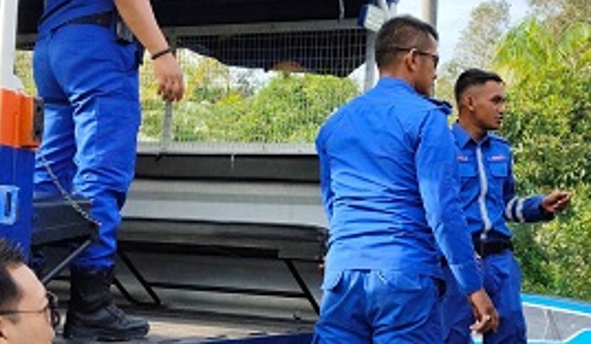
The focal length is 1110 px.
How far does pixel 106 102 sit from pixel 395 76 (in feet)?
3.20

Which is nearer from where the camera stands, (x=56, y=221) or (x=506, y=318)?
(x=56, y=221)

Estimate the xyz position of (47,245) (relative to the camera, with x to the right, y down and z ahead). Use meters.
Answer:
(-0.74, 0.22, 3.33)

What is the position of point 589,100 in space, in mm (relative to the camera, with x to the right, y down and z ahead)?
(3362, -820, 12507)

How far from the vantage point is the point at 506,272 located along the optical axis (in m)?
4.67

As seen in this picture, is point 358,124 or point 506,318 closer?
point 358,124

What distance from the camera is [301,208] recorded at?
16.0 ft

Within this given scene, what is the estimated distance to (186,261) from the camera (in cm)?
500

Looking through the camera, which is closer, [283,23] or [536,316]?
[283,23]

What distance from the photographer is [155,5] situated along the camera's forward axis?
5.58 metres

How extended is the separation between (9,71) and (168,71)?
28.3 inches

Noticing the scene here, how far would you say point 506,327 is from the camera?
180 inches

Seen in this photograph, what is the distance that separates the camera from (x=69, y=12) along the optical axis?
3.63m

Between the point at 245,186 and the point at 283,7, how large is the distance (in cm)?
95

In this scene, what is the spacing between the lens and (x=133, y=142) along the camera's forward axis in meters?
3.61

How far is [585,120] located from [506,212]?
7.71 meters

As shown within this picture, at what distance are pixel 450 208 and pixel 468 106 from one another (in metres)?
1.59

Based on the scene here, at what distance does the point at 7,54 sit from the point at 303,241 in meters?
1.94

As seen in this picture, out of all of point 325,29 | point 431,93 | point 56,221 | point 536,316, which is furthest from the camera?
point 536,316

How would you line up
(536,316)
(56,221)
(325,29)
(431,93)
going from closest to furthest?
(56,221) → (431,93) → (325,29) → (536,316)

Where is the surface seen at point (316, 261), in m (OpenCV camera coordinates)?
(0.09, 0.37, 4.57)

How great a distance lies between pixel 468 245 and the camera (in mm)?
3406

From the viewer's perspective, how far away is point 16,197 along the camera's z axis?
2.83 m
